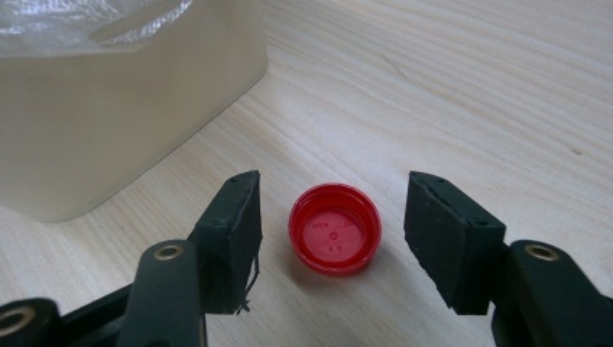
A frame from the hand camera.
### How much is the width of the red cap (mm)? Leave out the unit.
33

